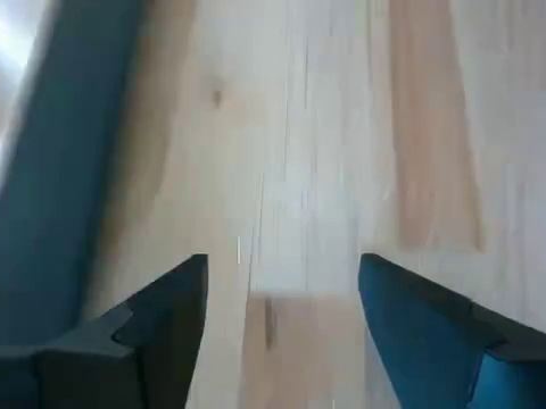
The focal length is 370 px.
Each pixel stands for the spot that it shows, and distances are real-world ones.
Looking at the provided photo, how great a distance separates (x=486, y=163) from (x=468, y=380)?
11.3 centimetres

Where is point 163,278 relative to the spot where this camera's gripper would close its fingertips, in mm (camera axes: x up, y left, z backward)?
(2, 29, 25)

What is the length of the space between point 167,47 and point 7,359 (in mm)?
193

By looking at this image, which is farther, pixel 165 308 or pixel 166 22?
pixel 166 22

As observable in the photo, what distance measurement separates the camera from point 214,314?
0.462 feet

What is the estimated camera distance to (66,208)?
0.485 feet

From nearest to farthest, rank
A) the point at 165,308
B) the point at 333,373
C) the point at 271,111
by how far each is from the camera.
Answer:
the point at 165,308 < the point at 333,373 < the point at 271,111

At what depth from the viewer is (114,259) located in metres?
0.152

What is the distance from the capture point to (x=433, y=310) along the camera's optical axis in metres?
0.072

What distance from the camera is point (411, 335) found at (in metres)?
0.080

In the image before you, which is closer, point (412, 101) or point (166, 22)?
point (412, 101)

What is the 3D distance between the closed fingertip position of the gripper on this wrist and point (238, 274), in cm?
4.0

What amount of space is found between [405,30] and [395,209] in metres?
0.093

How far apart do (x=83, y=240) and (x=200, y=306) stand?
88 mm

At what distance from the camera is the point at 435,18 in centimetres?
18.1

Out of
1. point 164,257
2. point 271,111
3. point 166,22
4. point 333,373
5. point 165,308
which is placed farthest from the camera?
point 166,22

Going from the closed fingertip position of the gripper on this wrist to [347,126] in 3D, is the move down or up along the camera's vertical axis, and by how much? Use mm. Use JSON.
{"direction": "up", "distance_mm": 54}

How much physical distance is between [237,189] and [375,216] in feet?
0.191

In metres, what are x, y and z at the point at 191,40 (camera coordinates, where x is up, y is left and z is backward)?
(0.088, 0.044, -0.194)

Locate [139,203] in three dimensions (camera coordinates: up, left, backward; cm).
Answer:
(0.0, 6.0, -16.2)

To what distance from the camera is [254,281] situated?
0.472 feet

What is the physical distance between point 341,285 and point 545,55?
13.6cm

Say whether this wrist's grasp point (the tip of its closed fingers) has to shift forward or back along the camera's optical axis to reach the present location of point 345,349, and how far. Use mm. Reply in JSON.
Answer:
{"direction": "forward", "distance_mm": 22}

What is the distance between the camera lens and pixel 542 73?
0.538ft

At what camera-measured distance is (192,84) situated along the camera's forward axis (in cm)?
18.3

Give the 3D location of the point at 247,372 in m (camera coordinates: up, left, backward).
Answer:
(-0.061, 0.009, -0.132)

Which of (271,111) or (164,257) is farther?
(271,111)
